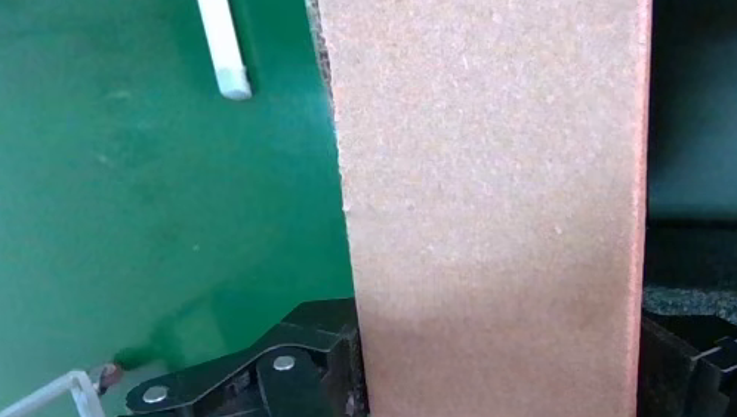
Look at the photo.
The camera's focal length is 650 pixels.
Query: The surface at (x=583, y=388): less than 2.4 inches from camera? Yes or no?
Result: No.
Query: what is distance of the small cardboard box at pixel (x=490, y=192) to the camera
Use a full sentence.
Result: The photo places the small cardboard box at pixel (x=490, y=192) at a depth of 4.8 inches.
Query: which is deeper the surface at (x=422, y=281) or the surface at (x=86, y=339)
Use a full sentence.
Result: When the surface at (x=422, y=281) and the surface at (x=86, y=339) are compared by camera distance, the farther is the surface at (x=86, y=339).
